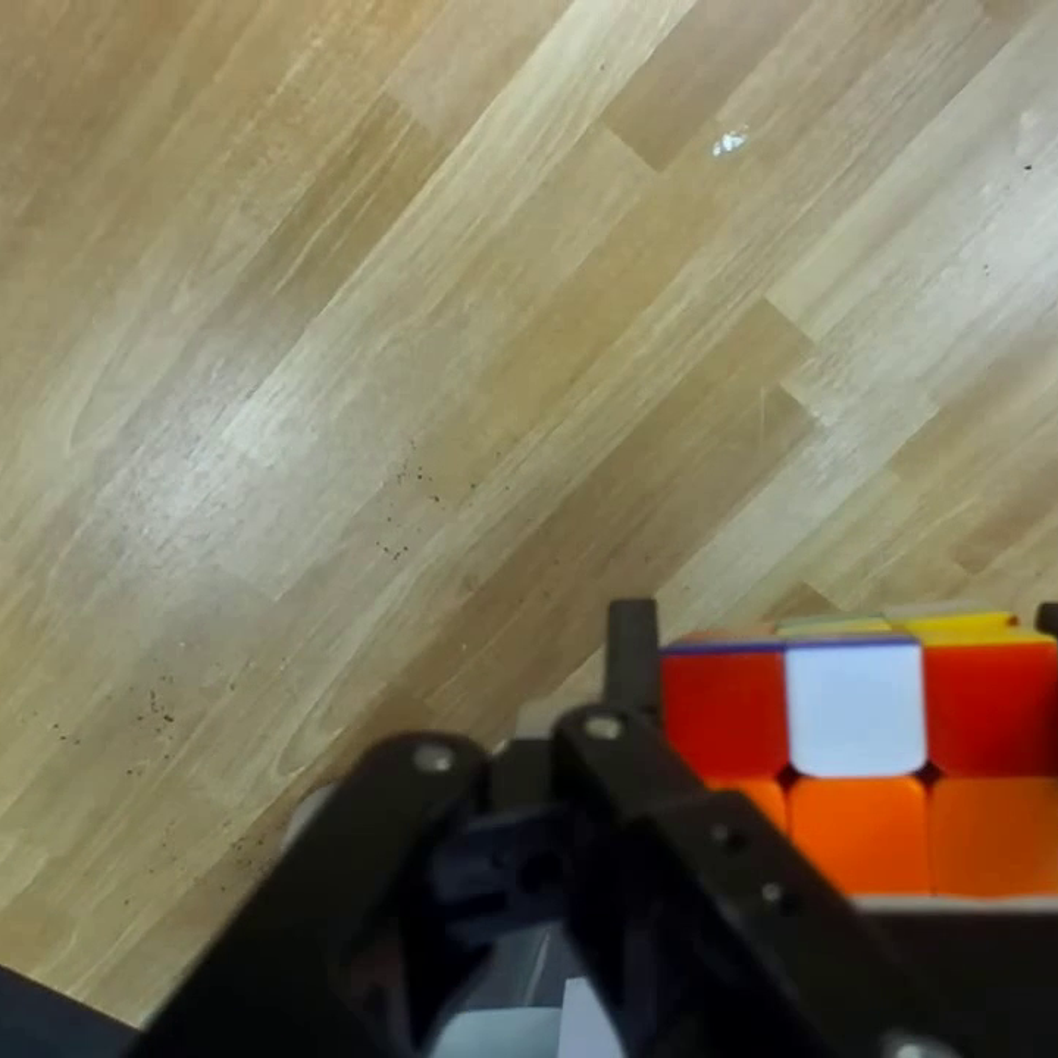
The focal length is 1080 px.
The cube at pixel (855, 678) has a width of 0.7 in.
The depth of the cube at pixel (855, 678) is 5.8 in.
